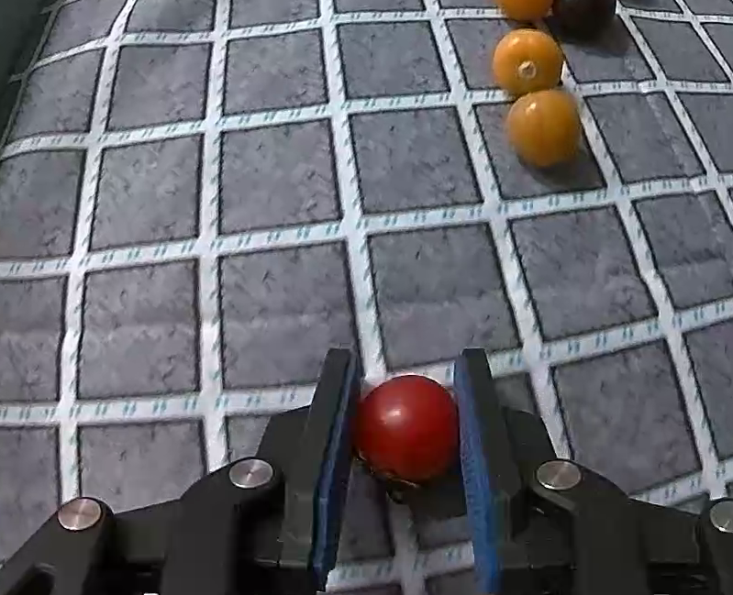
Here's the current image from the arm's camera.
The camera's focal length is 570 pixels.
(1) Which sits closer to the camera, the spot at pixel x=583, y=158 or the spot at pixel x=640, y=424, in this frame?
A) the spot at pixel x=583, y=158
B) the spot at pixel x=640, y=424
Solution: B)
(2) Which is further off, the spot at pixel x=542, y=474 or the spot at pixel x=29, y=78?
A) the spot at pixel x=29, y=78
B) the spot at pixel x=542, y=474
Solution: A)
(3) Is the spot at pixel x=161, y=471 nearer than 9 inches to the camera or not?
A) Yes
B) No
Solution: A)
